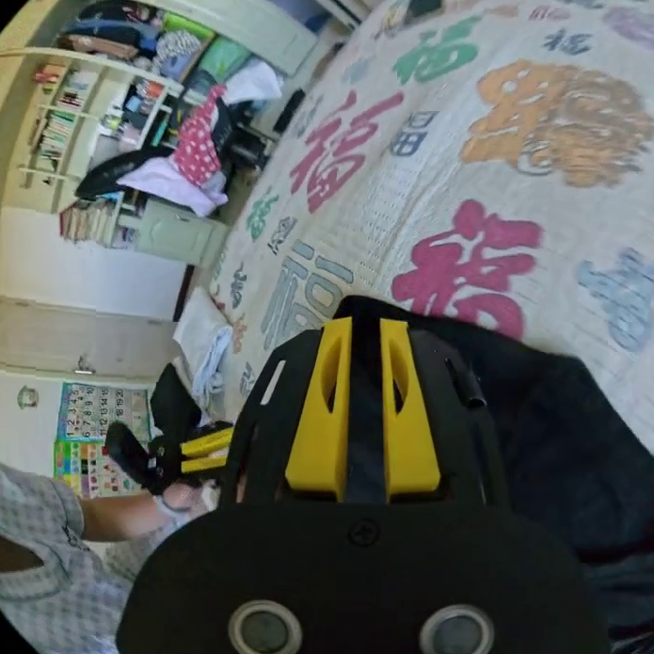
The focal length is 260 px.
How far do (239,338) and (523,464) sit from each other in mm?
422

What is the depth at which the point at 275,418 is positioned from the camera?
0.077 m

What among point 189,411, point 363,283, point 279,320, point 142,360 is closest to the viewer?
point 363,283

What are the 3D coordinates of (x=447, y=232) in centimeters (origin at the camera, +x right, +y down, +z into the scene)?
(9.6, -7.8, 19.1)

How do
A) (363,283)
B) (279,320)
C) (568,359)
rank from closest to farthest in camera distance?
1. (568,359)
2. (363,283)
3. (279,320)

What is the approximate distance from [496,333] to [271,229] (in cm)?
38.1

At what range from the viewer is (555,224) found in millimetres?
126

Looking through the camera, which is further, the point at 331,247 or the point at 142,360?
the point at 142,360

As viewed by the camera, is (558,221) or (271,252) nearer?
(558,221)

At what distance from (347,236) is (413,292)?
0.351 feet

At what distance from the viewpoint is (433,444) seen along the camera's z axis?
6.3cm

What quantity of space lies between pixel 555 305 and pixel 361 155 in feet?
0.890

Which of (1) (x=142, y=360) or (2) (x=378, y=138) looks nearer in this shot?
(2) (x=378, y=138)

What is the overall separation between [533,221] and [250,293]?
0.397 m

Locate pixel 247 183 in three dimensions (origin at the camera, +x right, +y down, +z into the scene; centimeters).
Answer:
(-66.1, -111.5, 188.6)

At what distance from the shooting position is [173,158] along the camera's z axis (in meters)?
0.755

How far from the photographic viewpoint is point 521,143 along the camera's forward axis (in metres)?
0.144

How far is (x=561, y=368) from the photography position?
11.9 cm

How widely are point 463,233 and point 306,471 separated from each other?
19.7 cm

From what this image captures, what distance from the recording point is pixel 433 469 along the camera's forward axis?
0.058 meters

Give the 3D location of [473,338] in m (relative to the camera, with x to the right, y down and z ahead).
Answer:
(0.104, 0.008, 0.168)

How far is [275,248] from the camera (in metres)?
0.396

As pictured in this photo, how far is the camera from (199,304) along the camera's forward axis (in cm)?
59.3
